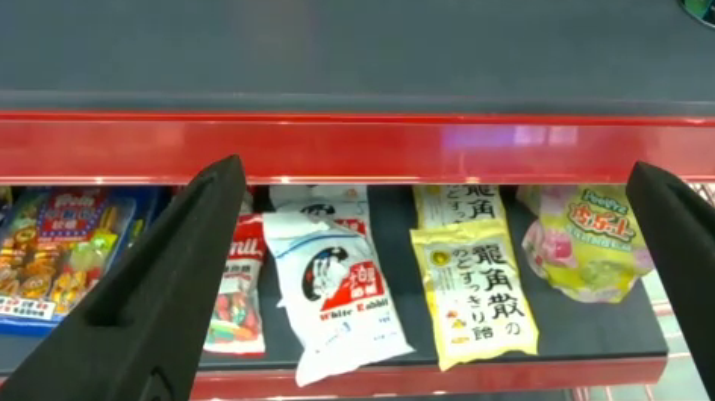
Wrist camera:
Between the surface at (x=17, y=32) and the surface at (x=620, y=307), which is further from where the shot was taken? -> The surface at (x=620, y=307), I'd say.
Compute the depth of the surface at (x=621, y=68) in camera coordinates. -> It's roughly 265 mm from the lens.
How far away does the snack packets at (x=470, y=288) sit from the point where this was shot? -> The camera is 611 mm from the snack packets at (x=470, y=288).
Could you estimate how far the surface at (x=296, y=351) is from the camera? -> I'd say 578 mm.
